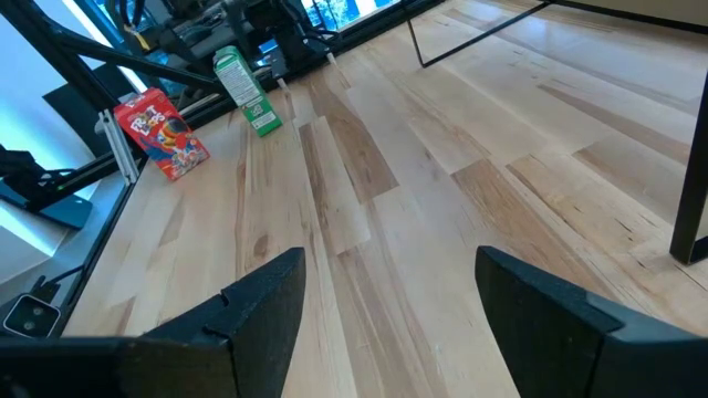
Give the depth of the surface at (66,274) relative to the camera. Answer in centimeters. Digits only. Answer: 45.6
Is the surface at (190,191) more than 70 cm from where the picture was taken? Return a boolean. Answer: false
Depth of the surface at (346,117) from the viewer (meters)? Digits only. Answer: 0.502
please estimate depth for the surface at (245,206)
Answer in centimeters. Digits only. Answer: 43.9
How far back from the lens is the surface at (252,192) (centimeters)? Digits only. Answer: 45.4
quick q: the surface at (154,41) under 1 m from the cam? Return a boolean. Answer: true
